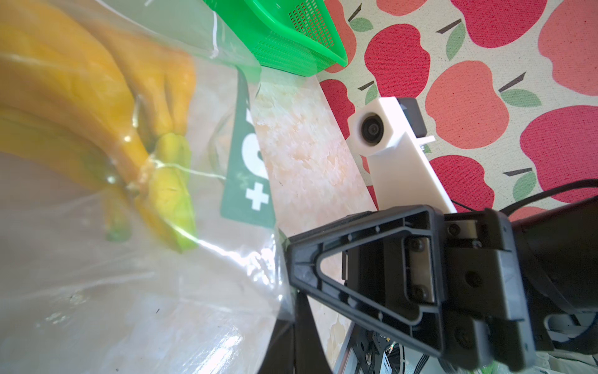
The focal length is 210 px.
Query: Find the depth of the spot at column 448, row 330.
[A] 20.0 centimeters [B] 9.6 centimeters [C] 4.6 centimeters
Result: [B] 9.6 centimeters
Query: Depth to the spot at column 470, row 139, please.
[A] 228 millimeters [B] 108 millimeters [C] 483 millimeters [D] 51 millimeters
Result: [C] 483 millimeters
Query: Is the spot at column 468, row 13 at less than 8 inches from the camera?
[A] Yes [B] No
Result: [B] No
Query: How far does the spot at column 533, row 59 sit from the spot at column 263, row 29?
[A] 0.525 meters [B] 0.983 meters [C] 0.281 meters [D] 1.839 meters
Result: [A] 0.525 meters
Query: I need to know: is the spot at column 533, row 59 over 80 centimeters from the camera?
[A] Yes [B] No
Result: [B] No
